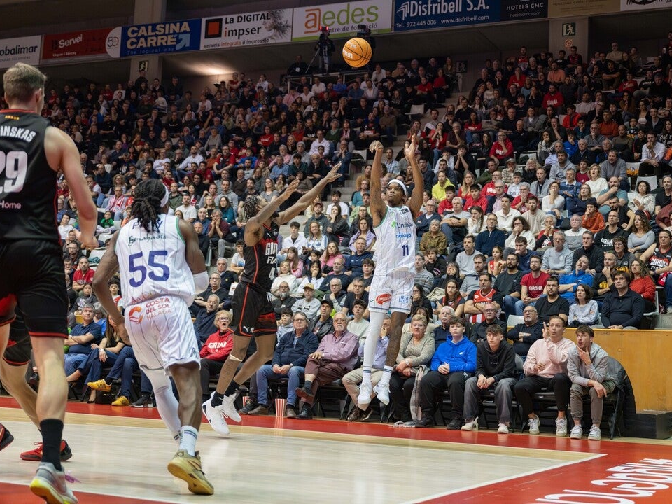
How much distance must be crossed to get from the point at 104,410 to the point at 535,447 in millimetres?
6026

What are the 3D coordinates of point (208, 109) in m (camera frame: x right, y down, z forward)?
(-3.73, -4.19, 23.91)

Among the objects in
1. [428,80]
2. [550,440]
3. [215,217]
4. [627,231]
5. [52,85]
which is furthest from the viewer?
[52,85]

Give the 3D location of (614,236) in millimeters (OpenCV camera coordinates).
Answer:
(4315, -233, 12531)

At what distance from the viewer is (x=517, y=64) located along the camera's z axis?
787 inches

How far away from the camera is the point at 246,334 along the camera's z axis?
8.25 meters

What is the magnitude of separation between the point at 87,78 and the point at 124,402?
2003 cm

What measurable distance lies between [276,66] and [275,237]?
19.3m

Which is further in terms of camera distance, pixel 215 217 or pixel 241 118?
pixel 241 118

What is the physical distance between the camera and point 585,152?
1535cm

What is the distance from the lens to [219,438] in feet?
26.0

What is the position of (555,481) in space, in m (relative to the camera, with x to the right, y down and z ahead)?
(1.50, 1.56, 5.52)

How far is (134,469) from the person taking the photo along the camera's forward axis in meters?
5.58

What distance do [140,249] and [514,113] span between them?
13885 mm

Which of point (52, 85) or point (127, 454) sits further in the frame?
point (52, 85)

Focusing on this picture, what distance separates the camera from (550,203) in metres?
14.3

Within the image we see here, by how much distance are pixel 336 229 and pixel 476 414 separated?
616 centimetres

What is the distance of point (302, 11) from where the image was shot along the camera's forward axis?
2322 cm

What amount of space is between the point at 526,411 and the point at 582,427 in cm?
76

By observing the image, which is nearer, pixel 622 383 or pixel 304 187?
pixel 622 383

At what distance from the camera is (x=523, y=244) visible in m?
12.7

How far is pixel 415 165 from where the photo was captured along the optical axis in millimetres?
7924

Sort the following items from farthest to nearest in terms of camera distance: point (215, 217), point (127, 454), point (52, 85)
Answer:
1. point (52, 85)
2. point (215, 217)
3. point (127, 454)
